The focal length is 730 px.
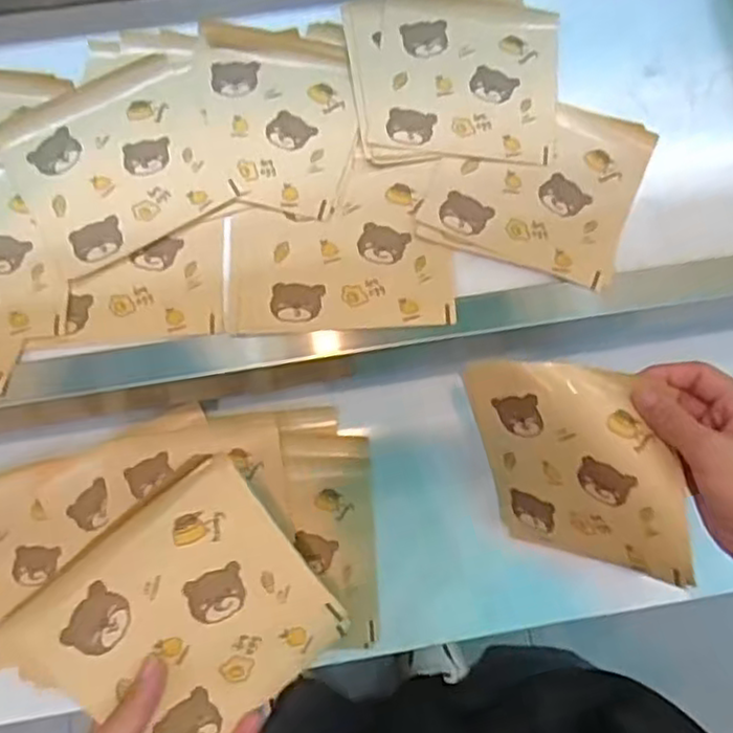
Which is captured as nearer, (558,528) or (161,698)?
(161,698)

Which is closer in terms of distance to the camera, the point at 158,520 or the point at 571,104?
the point at 158,520

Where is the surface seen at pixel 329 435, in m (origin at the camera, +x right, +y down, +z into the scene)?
(-0.030, 0.056, 0.595)

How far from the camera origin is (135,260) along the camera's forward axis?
52.1 cm

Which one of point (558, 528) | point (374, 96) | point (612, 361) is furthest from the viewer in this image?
point (612, 361)

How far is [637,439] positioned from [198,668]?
0.975 feet

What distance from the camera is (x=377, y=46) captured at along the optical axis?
1.868 ft

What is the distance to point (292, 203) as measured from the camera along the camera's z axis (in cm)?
52.8

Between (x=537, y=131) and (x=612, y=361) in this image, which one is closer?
(x=537, y=131)

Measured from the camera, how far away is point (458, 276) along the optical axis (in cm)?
50.7

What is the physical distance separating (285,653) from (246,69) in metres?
0.427

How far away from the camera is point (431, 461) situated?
595mm

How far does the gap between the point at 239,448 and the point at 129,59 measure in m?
0.319

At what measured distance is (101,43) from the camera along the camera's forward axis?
577 millimetres

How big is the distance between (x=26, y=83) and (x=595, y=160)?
43.9 centimetres

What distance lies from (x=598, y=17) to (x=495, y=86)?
105 mm

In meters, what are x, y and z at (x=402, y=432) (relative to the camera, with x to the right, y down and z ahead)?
(0.030, 0.054, 0.595)

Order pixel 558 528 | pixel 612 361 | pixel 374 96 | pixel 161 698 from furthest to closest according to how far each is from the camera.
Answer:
pixel 612 361 → pixel 374 96 → pixel 558 528 → pixel 161 698

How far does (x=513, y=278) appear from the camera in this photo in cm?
51.0

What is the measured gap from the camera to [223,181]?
53.5cm

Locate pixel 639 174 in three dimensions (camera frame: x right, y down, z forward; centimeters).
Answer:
(20.3, -14.3, 53.5)

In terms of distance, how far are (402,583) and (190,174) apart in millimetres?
350

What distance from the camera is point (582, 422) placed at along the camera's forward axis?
45.0 cm
